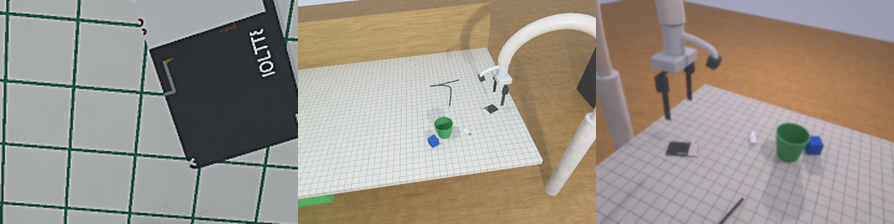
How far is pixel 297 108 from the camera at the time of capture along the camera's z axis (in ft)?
0.835

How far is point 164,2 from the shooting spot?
0.238 meters

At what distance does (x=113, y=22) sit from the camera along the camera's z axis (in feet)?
0.792

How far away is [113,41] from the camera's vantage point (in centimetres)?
24.4

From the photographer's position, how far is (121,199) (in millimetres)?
269

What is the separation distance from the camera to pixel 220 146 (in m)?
0.260
